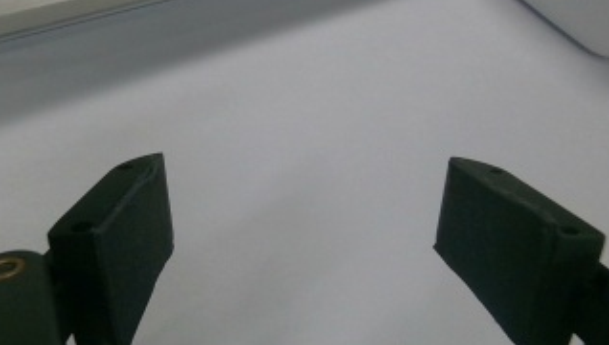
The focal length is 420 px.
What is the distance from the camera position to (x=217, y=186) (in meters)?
0.18

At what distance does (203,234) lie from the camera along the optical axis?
164 mm

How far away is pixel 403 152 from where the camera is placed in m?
0.22

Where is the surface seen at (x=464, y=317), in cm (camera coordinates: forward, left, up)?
(17.8, -6.8, -6.2)

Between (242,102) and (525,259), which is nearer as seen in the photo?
(525,259)

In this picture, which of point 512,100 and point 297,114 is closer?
point 297,114

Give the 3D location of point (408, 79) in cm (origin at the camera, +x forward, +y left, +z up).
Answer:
(25.1, -6.1, 5.4)

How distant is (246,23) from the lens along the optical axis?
0.783ft

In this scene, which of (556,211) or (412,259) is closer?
(556,211)

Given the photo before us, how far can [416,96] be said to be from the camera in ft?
0.81

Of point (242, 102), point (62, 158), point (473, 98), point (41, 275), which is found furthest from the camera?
point (473, 98)

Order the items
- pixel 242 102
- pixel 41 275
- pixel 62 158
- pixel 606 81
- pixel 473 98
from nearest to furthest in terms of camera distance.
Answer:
pixel 41 275 → pixel 62 158 → pixel 242 102 → pixel 473 98 → pixel 606 81

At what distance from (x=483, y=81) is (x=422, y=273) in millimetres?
146

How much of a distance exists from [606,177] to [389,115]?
0.448 feet

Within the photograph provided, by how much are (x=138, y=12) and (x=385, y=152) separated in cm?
15.0

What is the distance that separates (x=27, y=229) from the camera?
146 millimetres

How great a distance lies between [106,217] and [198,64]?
0.507 ft

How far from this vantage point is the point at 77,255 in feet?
0.23

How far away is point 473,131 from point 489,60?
69 millimetres

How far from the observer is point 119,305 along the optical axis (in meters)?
0.08

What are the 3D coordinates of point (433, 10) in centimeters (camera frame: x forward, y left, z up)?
(29.8, -8.8, 11.1)

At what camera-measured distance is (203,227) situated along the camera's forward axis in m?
0.17

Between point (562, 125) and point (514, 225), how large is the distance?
0.22 m
